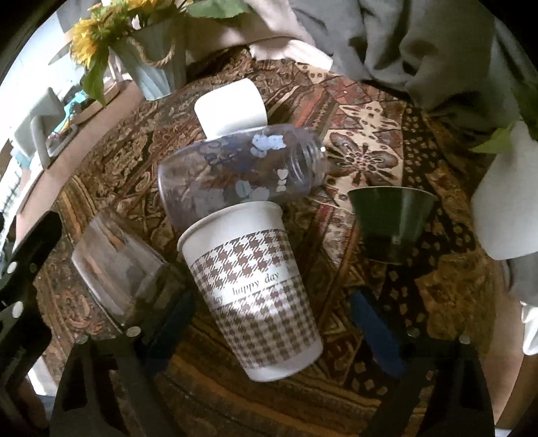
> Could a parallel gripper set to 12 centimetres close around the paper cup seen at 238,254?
Yes
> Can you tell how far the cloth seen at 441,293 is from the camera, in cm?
Depth: 14.2 centimetres.
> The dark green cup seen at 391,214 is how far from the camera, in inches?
It's about 4.9 inches away.
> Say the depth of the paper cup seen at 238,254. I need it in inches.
Roughly 3.9 inches.
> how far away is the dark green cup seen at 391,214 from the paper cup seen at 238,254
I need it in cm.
I get 10.3 centimetres.
